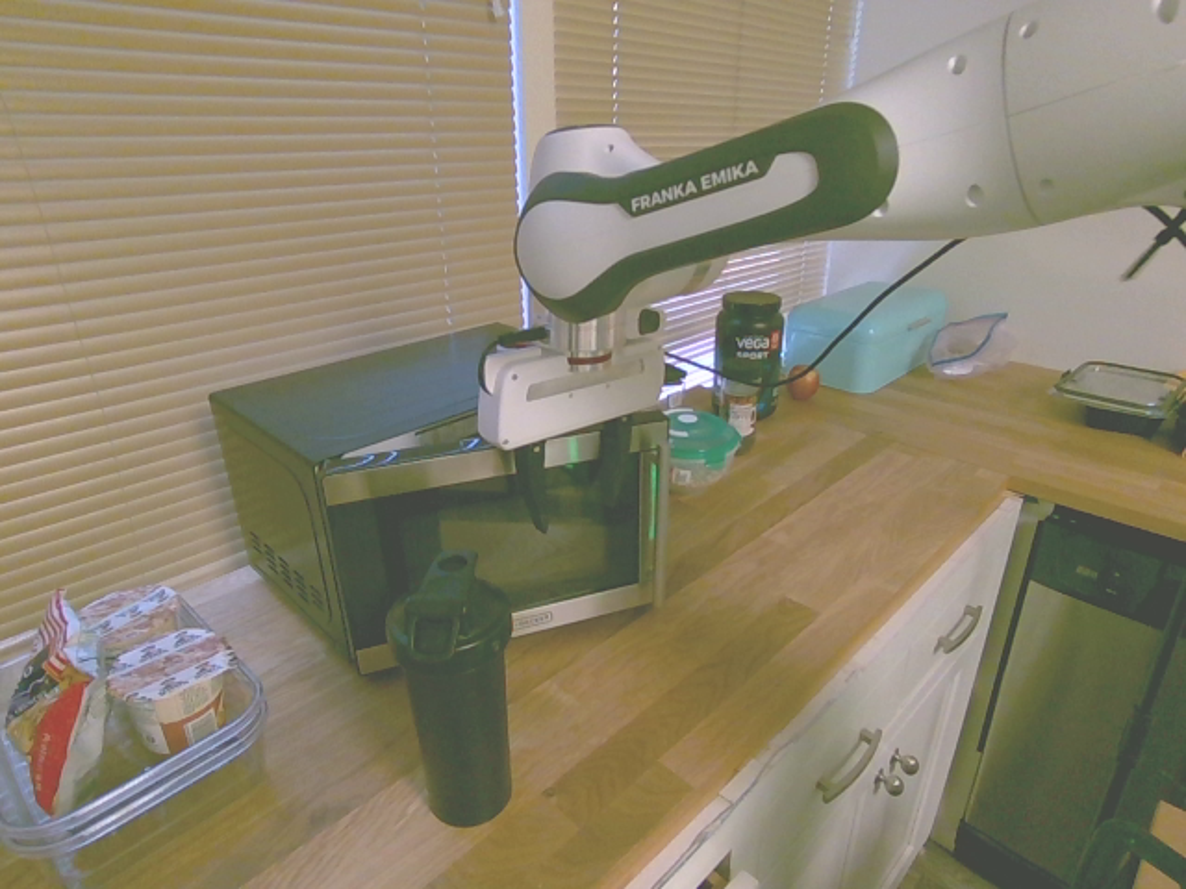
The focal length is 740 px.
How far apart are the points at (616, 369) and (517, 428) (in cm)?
11.9
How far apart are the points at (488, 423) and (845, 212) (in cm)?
33.7
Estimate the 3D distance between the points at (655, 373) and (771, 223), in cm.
32.0
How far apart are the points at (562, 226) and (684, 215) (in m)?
0.084
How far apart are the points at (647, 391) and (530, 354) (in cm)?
14.6
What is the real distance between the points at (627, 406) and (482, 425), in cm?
15.0
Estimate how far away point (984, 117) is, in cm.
36.1
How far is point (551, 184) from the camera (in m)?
0.486
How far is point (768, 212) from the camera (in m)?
0.405
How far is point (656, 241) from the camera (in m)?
0.445
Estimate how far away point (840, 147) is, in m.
0.377
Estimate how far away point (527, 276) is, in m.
0.504
